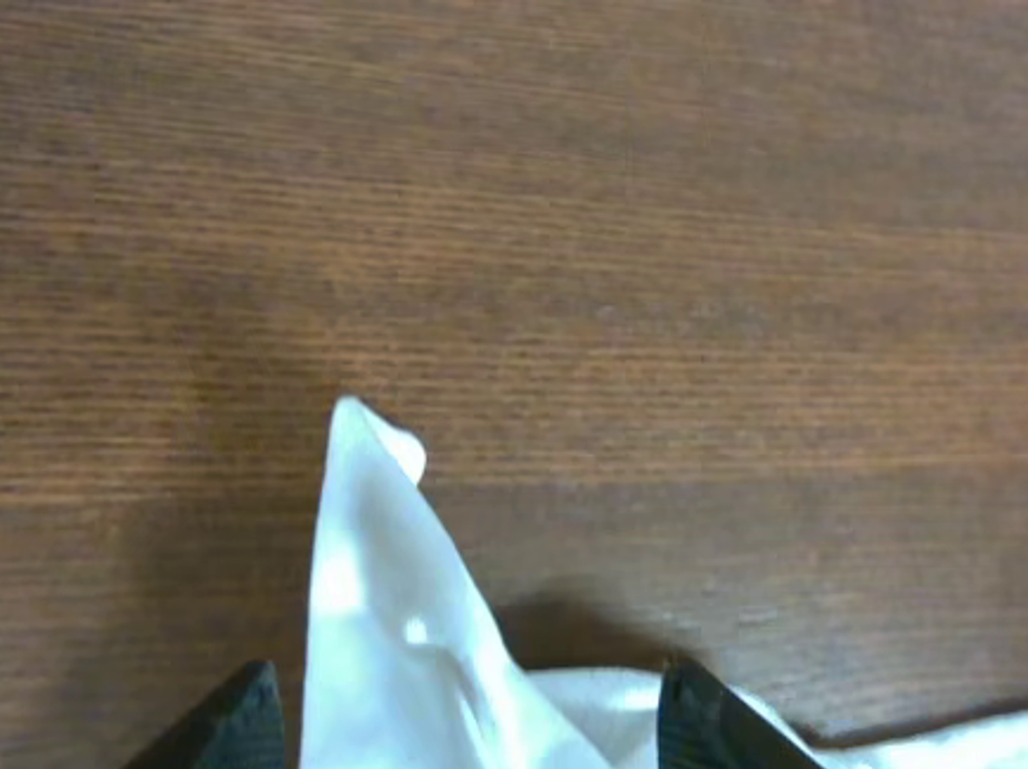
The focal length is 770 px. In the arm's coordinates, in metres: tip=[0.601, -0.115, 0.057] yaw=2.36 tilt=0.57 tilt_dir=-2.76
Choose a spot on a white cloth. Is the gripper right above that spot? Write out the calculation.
White cloth: at (470, 755)
Going straight down, the gripper lands at: (403, 620)
Gap right in the picture ≈ 0.013 m
Gap up in the picture ≈ -0.026 m
Picture right, in the arm's axes = (cos(yaw), sin(yaw)) = (cos(2.36), sin(2.36)) = (-0.710, 0.704)
Picture up, in the arm's axes = (-sin(yaw), cos(yaw)) = (-0.704, -0.710)
Move = gap right * picture right + gap up * picture up = 0.013 * (-0.710, 0.704) + (-0.026) * (-0.704, -0.710) = (0.009, 0.028) m
Goal = tip + move = (0.601, -0.115) + (0.009, 0.028) = (0.610, -0.087) m
Distance to move = sqrt(0.009^2 + 0.028^2) = 0.029 m
Lined up (within 0.02 m)? 0.029 >= 0.02, so no
